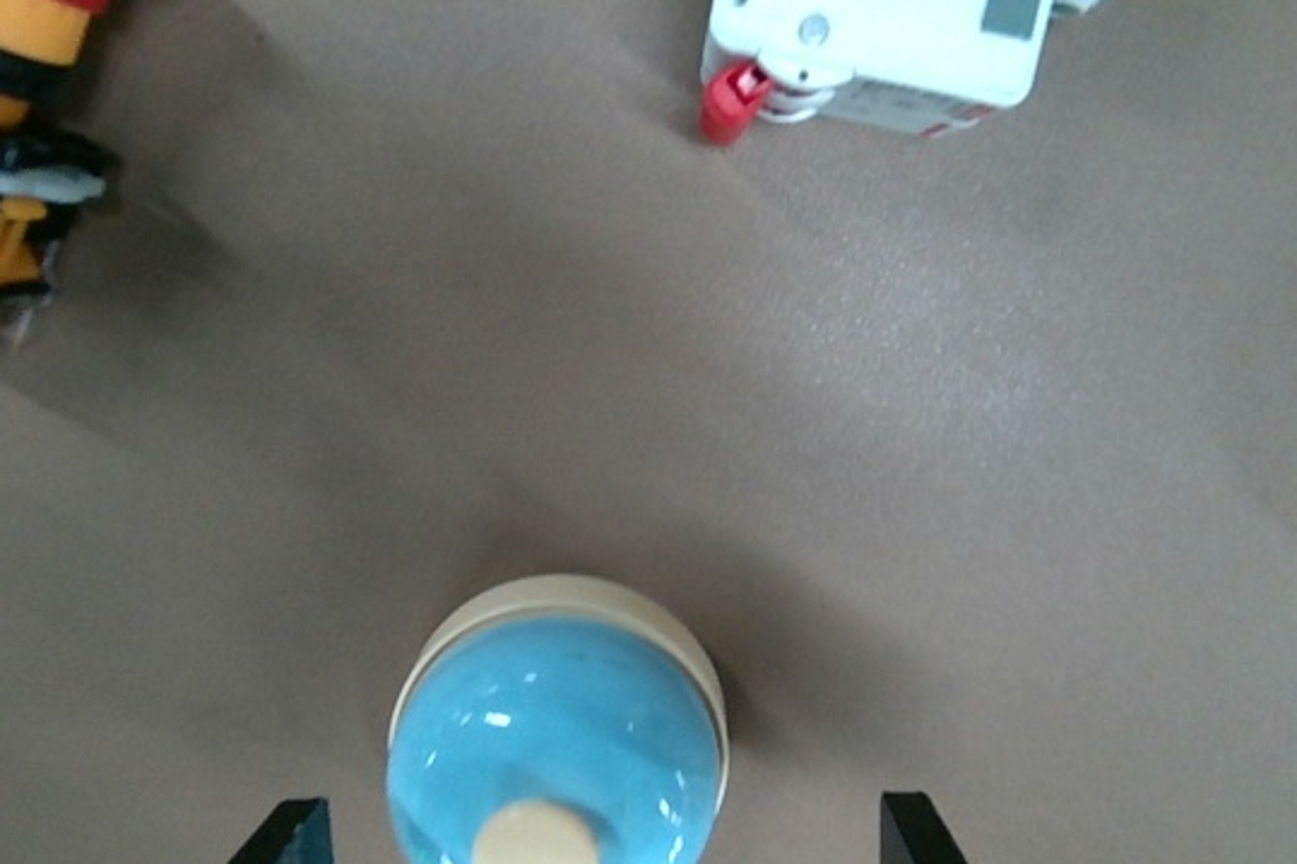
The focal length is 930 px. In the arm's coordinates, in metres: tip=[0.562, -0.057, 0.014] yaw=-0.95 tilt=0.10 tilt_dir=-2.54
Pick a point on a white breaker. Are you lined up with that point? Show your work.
White breaker: pixel (893, 10)
Where the gripper would land: (605, 812)
Error right in the picture ≈ 0.042 m
Error up in the picture ≈ 0.127 m
Picture right, in the arm's axes = (cos(yaw), sin(yaw)) = (cos(-0.95), sin(-0.95)) = (0.582, -0.813)
Picture up, in the arm's axes = (-sin(yaw), cos(yaw)) = (0.813, 0.582)
Move = error right × picture right + error up × picture up = 0.042 × (0.582, -0.813) + 0.127 × (0.813, 0.582) = (0.128, 0.040) m
New position = tip + move = (0.562, -0.057) + (0.128, 0.040) = (0.690, -0.017) m
Distance to move = √(0.128² + 0.040²) = 0.134 m
Lined up (within 0.02 m)? 0.134 ≥ 0.02, so no
